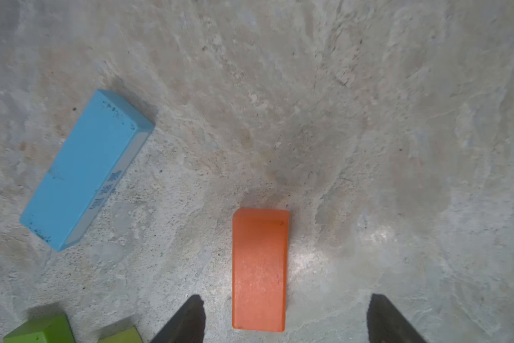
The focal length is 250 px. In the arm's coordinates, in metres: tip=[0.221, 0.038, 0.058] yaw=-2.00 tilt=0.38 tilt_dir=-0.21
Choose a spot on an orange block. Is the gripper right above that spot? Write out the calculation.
Orange block: at (261, 226)
Where the gripper would land: (295, 247)
Gap right in the image ≈ -0.017 m
Gap up in the image ≈ 0.016 m
Image right, in the arm's axes = (cos(yaw), sin(yaw)) = (cos(-2.00), sin(-2.00)) = (-0.416, -0.909)
Image up, in the arm's axes = (-sin(yaw), cos(yaw)) = (0.909, -0.416)
Move = gap right × image right + gap up × image up = -0.017 × (-0.416, -0.909) + 0.016 × (0.909, -0.416) = (0.022, 0.009) m
Target = tip + move = (0.221, 0.038) + (0.022, 0.009) = (0.243, 0.047) m
Distance to move = √(0.022² + 0.009²) = 0.024 m
Lined up (within 0.02 m)? 0.024 ≥ 0.02, so no
